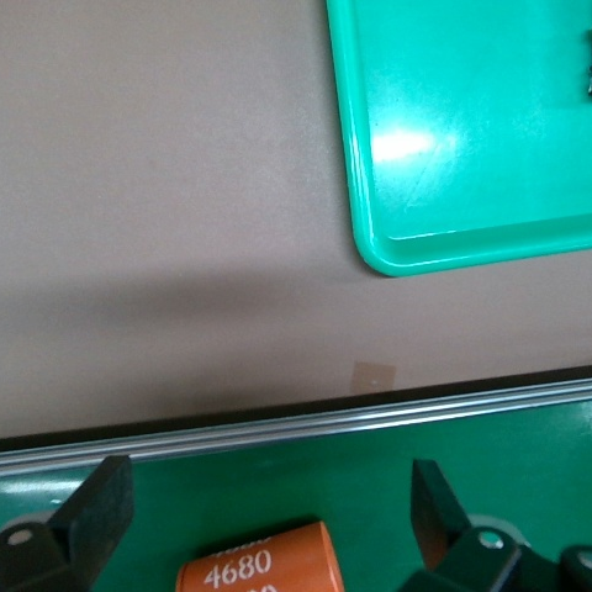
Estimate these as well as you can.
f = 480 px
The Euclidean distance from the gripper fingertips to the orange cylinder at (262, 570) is 11.3 centimetres.
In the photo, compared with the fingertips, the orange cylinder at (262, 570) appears lower.
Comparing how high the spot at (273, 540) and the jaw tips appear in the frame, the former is lower.
